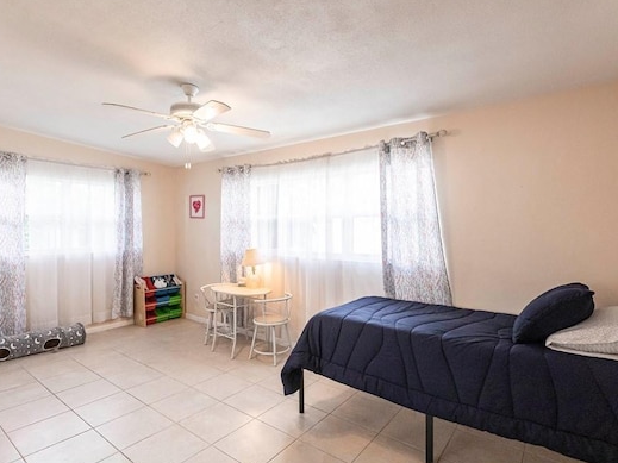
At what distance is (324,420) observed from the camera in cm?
253

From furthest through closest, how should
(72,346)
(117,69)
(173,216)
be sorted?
(173,216) > (72,346) > (117,69)

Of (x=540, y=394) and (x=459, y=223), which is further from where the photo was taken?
(x=459, y=223)

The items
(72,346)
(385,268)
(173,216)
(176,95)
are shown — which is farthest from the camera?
(173,216)

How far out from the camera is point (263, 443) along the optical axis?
2229 mm

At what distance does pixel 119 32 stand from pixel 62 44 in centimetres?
42

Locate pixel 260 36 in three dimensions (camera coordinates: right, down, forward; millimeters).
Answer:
(-270, -1064, 1865)

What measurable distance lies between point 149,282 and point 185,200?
140cm

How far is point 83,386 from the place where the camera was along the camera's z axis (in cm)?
298

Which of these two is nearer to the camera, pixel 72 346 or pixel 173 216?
pixel 72 346

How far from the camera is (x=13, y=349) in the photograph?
11.4 feet

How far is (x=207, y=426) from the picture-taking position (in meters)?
2.40

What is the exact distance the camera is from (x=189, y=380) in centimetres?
316

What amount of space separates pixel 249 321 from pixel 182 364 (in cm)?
108

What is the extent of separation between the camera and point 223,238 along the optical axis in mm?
4652

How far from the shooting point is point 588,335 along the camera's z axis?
1.76 m

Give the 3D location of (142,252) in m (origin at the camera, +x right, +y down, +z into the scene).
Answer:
(-2.50, 0.32, 4.96)

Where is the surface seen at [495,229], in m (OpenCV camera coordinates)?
(1.54, -0.02, 2.88)

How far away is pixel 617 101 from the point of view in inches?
96.5

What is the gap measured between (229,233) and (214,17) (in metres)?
3.18

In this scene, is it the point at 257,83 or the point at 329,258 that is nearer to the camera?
the point at 257,83

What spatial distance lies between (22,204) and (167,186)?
79.3 inches

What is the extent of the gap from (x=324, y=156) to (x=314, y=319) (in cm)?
196
